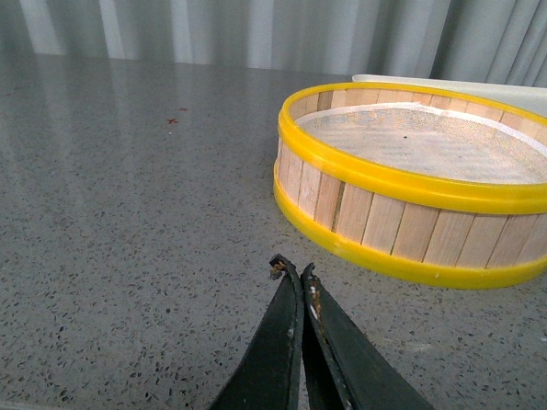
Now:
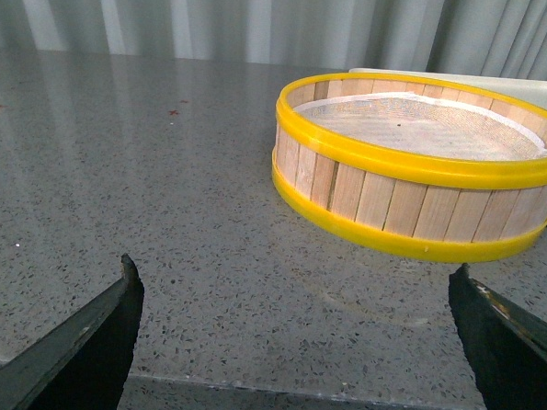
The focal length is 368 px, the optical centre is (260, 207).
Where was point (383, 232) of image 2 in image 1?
[392, 256]
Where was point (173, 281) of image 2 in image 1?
[168, 310]
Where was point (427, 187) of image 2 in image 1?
[439, 211]
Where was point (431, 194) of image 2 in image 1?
[444, 218]
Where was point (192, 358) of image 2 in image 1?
[187, 400]
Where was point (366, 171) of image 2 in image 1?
[374, 193]
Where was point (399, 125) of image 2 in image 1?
[405, 137]
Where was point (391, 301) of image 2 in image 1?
[400, 333]
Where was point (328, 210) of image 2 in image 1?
[333, 231]
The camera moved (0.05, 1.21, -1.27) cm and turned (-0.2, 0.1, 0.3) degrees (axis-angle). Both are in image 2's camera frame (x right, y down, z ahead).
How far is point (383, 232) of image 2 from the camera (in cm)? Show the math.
Match in image 1: (392, 256)
Lens distortion: small
Corrected for the turn = (392, 256) rotated by (0.2, -0.1, -0.3) degrees = (391, 254)
Parallax in y = 254 - 232 = 22 px
Pixels from centre = 254 - 207 = 47 px
Depth = (focal length × move down - pixels from centre × move ahead) / parallax = (368 × 1.21 - 47 × (-1.27)) / 22 = (445.28 - (-59.69)) / 22 = 504.97 / 22 = 23.0 cm
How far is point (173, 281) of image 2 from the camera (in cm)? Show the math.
Match in image 1: (168, 310)
Lens distortion: small
Corrected for the turn = (168, 310) rotated by (0.2, -0.1, -0.3) degrees = (168, 309)
Parallax in y = 309 - 281 = 28 px
Pixels from centre = 309 - 207 = 102 px
Depth = (focal length × move down - pixels from centre × move ahead) / parallax = (368 × 1.21 - 102 × (-1.27)) / 28 = (445.28 - (-129.54)) / 28 = 574.82 / 28 = 20.5 cm
